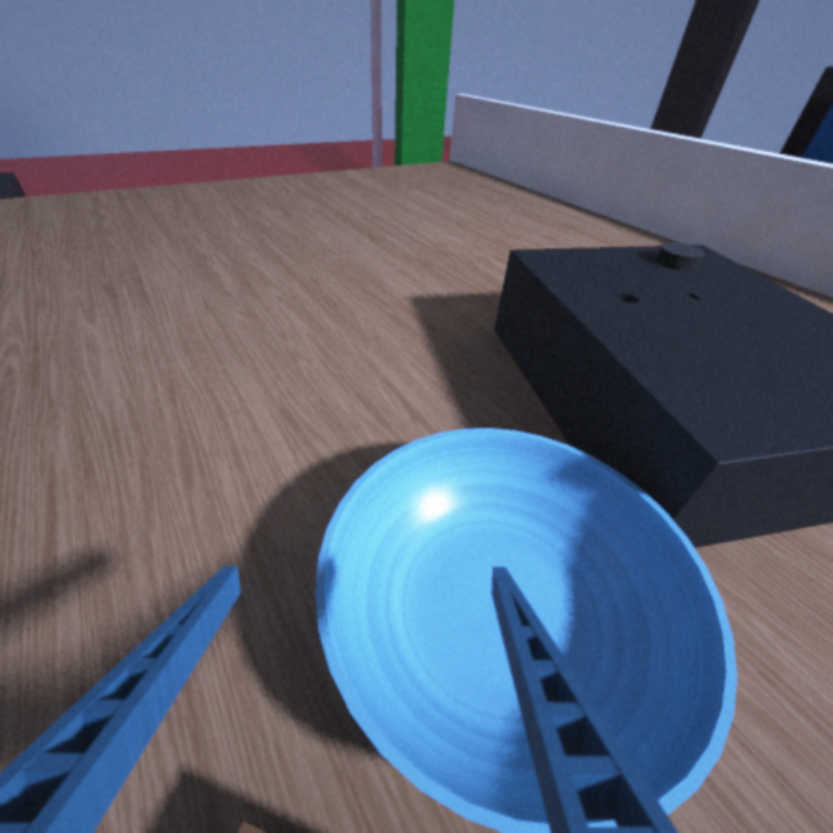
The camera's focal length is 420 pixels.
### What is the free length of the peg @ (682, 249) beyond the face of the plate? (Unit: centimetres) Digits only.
1.0

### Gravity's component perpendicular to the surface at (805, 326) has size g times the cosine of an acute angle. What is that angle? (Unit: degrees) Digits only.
0

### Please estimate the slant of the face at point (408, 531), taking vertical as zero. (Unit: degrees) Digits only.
53

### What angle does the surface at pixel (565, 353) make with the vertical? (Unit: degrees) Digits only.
0

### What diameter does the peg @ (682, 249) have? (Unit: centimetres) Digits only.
2.8

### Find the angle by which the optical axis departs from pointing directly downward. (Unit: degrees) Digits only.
48

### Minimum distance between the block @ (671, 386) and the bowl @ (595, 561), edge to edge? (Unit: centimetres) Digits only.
0.7

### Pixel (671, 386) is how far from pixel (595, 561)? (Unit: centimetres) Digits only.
8.6

